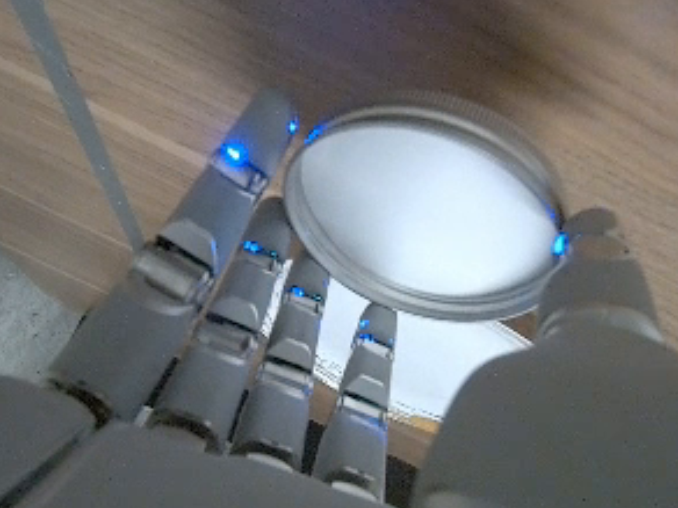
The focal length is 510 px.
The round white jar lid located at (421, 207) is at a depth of 14.6 cm.
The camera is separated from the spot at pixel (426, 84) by 18.2 cm.
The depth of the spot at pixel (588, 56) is 15.0 cm.
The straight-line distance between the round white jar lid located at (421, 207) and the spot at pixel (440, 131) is 2.4 cm.
